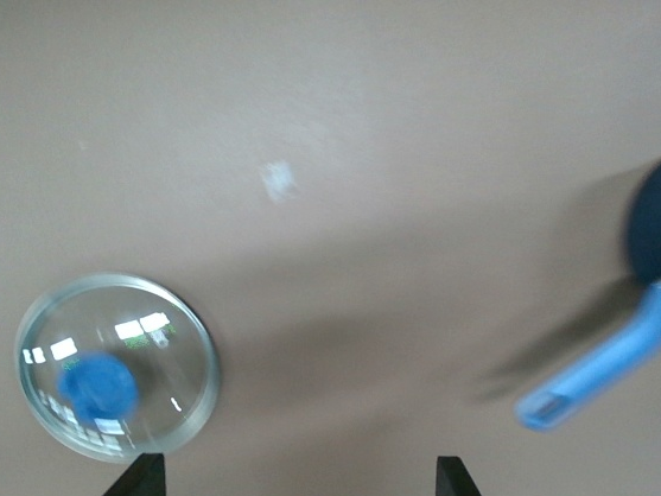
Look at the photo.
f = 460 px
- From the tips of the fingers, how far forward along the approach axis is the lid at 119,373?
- 20.5 cm
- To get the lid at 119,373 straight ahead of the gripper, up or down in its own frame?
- down
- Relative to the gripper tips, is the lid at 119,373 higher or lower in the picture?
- higher
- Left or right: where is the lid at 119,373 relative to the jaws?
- left
